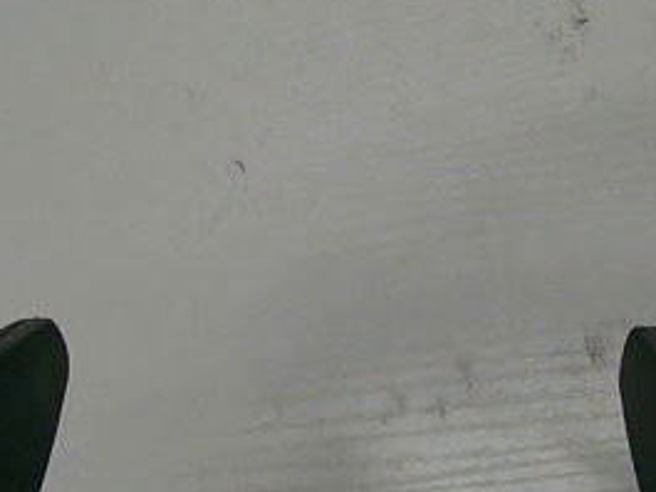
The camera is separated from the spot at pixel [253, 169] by 254 mm.
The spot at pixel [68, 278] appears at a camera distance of 259 mm.
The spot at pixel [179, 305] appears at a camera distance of 248 mm.
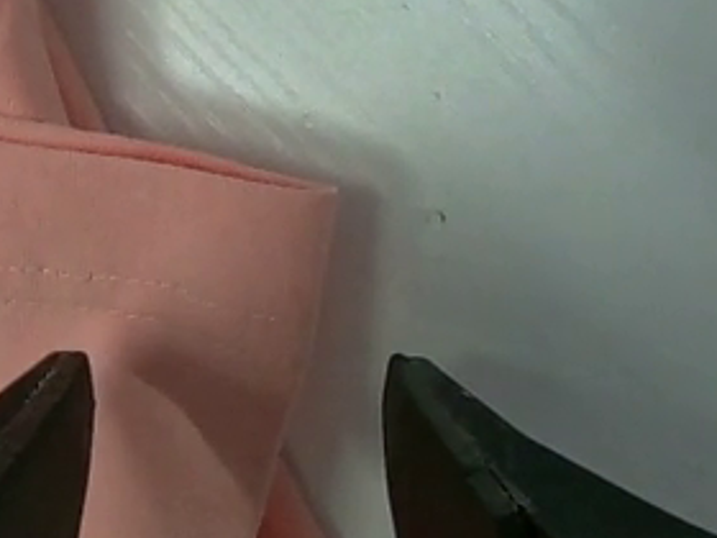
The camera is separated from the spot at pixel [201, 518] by 164 mm.
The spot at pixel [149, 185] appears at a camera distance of 151 mm.
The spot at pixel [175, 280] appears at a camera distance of 156 mm.
